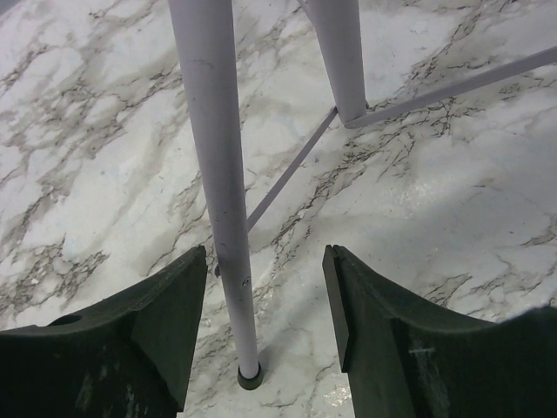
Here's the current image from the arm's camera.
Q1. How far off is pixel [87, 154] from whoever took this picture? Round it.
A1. Approx. 34 cm

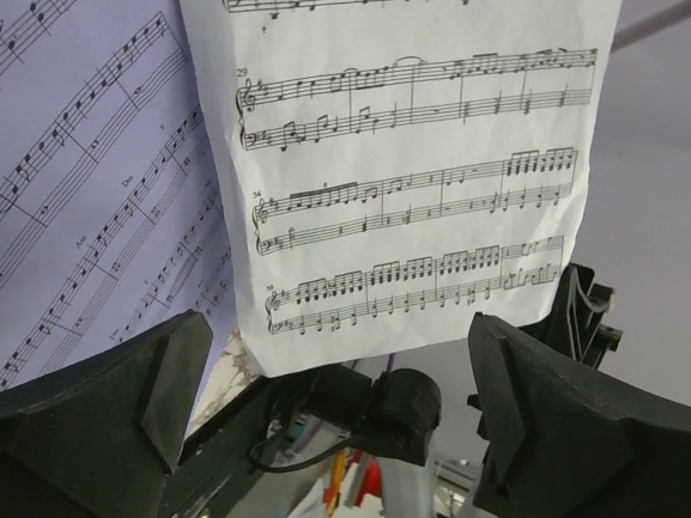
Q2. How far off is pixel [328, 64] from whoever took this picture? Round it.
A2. Approx. 19 cm

